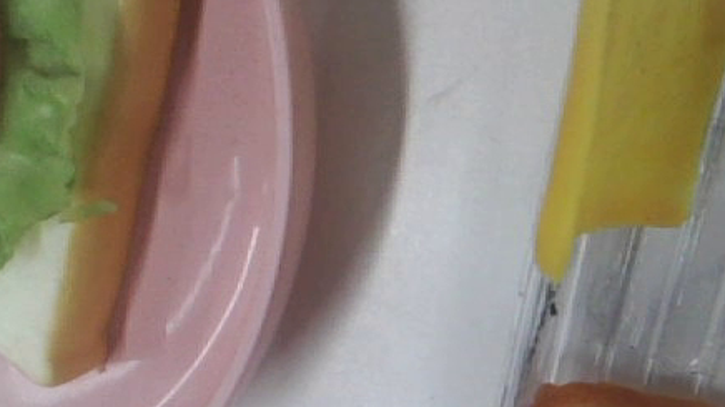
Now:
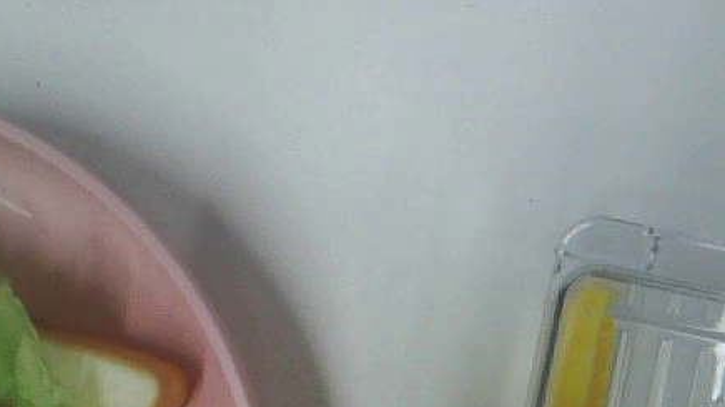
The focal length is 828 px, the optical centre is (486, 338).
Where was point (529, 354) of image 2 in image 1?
out of view
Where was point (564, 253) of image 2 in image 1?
out of view
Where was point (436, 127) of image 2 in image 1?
out of view
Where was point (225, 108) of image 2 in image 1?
out of view
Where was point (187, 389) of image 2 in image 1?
out of view
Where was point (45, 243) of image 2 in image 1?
out of view
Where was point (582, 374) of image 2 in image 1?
out of view
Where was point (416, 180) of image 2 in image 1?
out of view
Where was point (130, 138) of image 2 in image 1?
out of view
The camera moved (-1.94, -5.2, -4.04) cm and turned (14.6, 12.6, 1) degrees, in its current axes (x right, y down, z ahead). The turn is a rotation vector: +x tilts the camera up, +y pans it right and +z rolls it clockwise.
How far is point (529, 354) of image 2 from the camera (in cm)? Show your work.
In image 1: out of view, so can't triangulate
Depth ≈ 22.2 cm
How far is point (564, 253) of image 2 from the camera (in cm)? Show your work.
In image 1: out of view, so can't triangulate
Depth ≈ 18.0 cm
